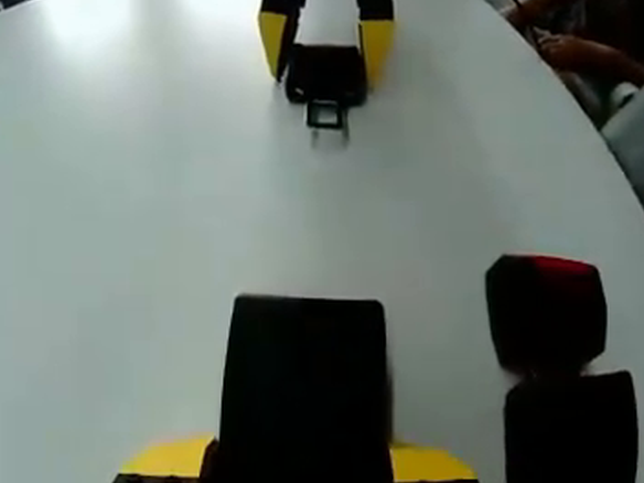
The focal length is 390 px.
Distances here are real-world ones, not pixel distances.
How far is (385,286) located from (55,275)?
151 millimetres

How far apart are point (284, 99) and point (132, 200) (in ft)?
0.380

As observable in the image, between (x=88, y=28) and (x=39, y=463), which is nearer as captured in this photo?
(x=39, y=463)

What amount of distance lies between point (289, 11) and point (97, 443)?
26.1 centimetres

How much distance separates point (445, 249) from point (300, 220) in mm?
69

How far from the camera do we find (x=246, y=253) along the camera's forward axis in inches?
6.51

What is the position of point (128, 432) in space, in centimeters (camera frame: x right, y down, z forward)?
(-6.9, 6.9, 11.5)

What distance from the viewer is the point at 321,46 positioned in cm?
23.9

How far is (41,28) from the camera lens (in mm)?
358

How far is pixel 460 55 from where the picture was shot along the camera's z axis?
30.9cm

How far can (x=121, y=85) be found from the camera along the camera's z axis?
9.81 inches

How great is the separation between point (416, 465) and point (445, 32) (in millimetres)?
389

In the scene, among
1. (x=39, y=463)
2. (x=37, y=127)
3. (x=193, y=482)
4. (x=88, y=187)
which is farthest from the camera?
(x=37, y=127)

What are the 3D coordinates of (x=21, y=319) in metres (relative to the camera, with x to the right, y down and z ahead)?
(-0.136, 0.034, 0.135)

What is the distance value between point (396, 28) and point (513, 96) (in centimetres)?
13.3

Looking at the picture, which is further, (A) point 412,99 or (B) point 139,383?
(A) point 412,99

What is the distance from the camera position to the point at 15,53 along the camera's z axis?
1.027 ft

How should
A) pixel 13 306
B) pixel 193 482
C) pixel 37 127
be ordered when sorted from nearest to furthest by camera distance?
pixel 193 482 → pixel 13 306 → pixel 37 127

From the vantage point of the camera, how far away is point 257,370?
0.336 feet

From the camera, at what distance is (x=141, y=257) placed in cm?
16.0

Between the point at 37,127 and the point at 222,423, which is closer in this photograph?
the point at 222,423

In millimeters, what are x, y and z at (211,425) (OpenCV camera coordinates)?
(-38, 64, 121)

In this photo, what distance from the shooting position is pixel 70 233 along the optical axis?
0.543 ft
